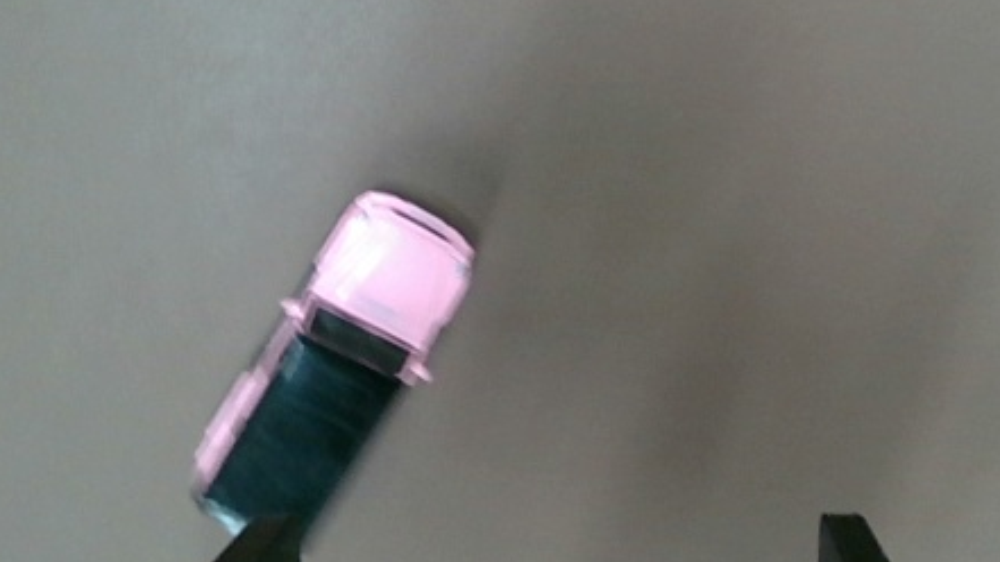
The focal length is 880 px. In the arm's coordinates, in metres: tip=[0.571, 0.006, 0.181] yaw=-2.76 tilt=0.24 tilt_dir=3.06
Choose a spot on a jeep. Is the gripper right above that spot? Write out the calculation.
Jeep: at (336, 359)
Spot straight below the gripper: (491, 278)
Error right in the picture ≈ -0.055 m
Error up in the picture ≈ -0.016 m
Picture right, in the arm's axes = (cos(yaw), sin(yaw)) = (cos(-2.76), sin(-2.76)) = (-0.928, -0.372)
Picture up, in the arm's axes = (-sin(yaw), cos(yaw)) = (0.372, -0.928)
Move = error right × picture right + error up × picture up = -0.055 × (-0.928, -0.372) + (-0.016) × (0.372, -0.928) = (0.045, 0.035) m
Target = tip + move = (0.571, 0.006) + (0.045, 0.035) = (0.616, 0.041) m
Distance to move = √(0.045² + 0.035²) = 0.057 m
Lined up (within 0.02 m)? 0.057 ≥ 0.02, so no
